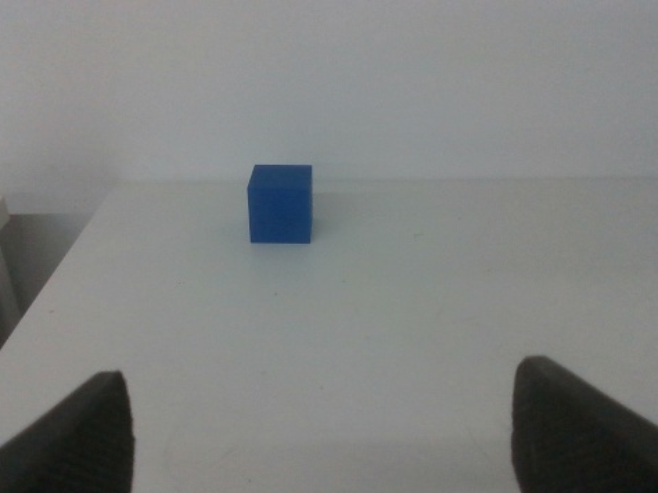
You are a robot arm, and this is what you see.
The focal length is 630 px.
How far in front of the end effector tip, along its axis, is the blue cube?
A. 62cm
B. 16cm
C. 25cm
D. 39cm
D

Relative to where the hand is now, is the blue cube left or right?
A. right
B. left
B

